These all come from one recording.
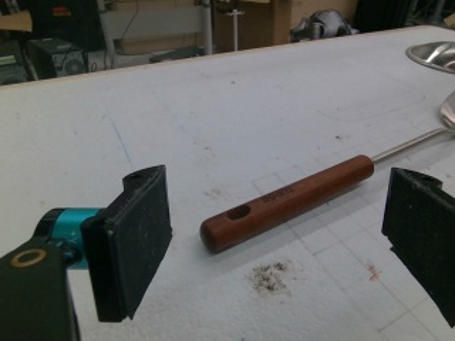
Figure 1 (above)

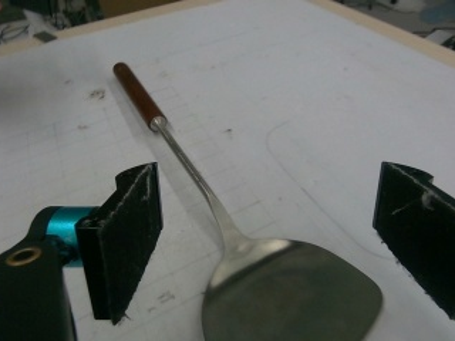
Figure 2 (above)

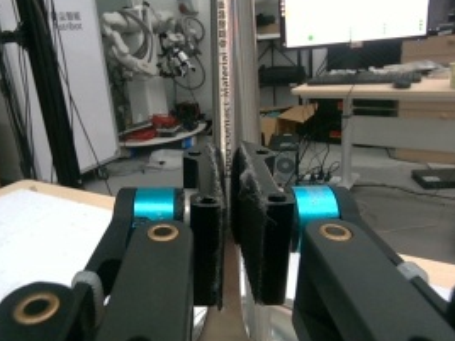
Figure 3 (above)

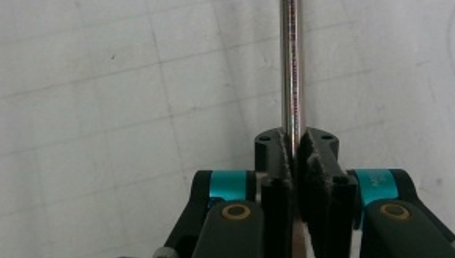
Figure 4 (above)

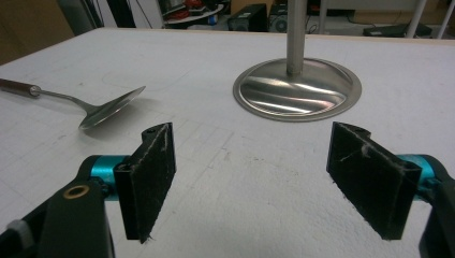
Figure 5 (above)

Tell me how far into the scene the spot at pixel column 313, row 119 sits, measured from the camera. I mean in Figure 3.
Seen from the camera, the spot at pixel column 313, row 119 lies at a depth of 2762 millimeters.
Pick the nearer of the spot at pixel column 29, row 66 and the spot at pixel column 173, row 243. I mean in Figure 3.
Looking at the spot at pixel column 29, row 66 and the spot at pixel column 173, row 243, what sits nearer the lens is the spot at pixel column 173, row 243.
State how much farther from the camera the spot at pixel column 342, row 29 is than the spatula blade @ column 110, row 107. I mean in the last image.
Measured from the camera, the spot at pixel column 342, row 29 sits behind the spatula blade @ column 110, row 107 by 1837 millimeters.
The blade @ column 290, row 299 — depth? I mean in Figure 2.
The distance from the camera to the blade @ column 290, row 299 is 161 millimeters.
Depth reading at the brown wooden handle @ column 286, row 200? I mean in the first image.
From where the picture was taken, the brown wooden handle @ column 286, row 200 is about 177 millimeters away.
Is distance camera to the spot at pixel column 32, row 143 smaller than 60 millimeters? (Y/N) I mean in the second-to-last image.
N
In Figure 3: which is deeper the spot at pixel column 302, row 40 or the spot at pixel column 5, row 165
Of the spot at pixel column 302, row 40 and the spot at pixel column 5, row 165, the one with the larger depth is the spot at pixel column 5, row 165.
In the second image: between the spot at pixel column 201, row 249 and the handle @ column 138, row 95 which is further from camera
Depth comparison of the spot at pixel column 201, row 249 and the handle @ column 138, row 95: the farther is the handle @ column 138, row 95.
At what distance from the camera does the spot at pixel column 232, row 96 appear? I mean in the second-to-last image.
The spot at pixel column 232, row 96 appears at a camera distance of 117 millimeters.
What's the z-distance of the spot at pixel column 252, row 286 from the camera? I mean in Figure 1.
Along the camera's viewing axis, the spot at pixel column 252, row 286 is 148 millimeters out.
